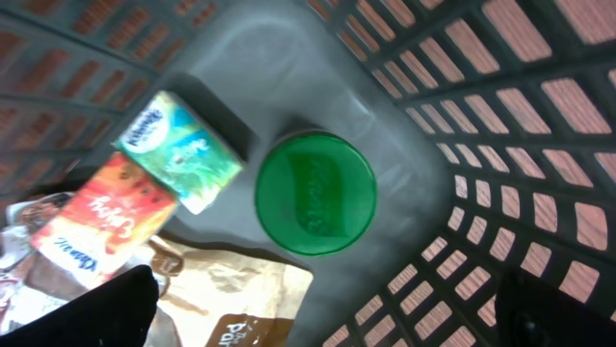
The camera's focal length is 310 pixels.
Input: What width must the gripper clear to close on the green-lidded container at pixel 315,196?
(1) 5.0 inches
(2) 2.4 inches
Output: 2
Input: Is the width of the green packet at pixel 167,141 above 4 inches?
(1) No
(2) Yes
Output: 1
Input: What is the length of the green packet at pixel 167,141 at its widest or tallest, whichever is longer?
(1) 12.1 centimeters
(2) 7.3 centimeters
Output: 2
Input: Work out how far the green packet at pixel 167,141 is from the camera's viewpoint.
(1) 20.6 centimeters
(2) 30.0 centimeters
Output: 1
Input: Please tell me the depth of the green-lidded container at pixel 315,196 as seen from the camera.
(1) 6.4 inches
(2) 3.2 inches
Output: 1
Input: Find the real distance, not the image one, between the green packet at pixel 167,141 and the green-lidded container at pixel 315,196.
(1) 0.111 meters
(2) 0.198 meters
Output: 1
